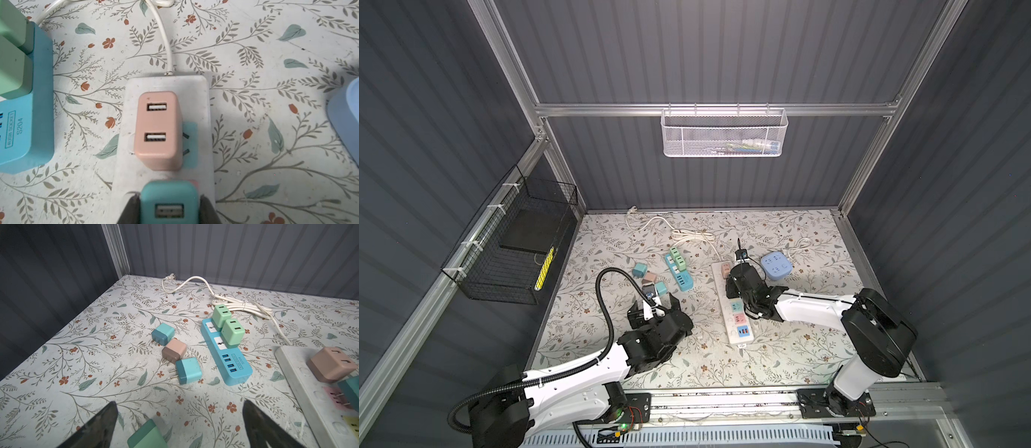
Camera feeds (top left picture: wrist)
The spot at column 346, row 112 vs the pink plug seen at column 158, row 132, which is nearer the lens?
the pink plug seen at column 158, row 132
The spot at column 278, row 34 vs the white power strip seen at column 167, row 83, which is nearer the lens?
the white power strip seen at column 167, row 83
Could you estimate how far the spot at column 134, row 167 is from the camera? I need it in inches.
6.1 in
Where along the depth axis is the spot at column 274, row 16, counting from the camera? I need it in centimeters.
23.1 cm
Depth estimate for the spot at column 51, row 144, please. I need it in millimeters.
195 mm
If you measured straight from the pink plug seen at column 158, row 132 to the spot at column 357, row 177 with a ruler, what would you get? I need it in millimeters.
169 mm
